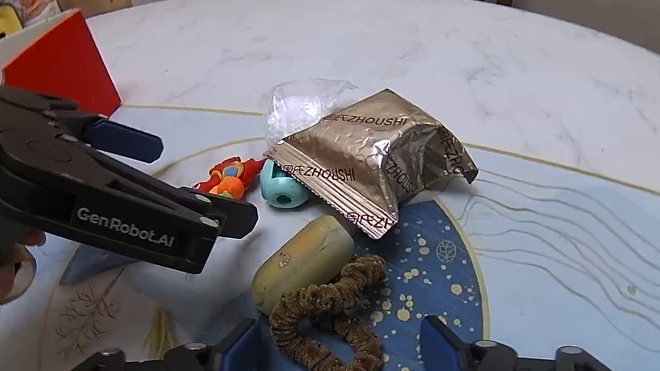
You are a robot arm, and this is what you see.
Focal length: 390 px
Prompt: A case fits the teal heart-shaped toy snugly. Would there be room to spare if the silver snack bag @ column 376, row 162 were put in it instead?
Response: no

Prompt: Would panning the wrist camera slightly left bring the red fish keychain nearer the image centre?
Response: yes

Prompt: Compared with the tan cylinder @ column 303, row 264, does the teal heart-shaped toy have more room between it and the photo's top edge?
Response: no

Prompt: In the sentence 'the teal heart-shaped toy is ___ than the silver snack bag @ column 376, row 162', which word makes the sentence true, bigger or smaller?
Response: smaller

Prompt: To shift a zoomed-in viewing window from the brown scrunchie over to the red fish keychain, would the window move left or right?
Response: left

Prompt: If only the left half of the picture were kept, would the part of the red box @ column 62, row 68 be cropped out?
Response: no

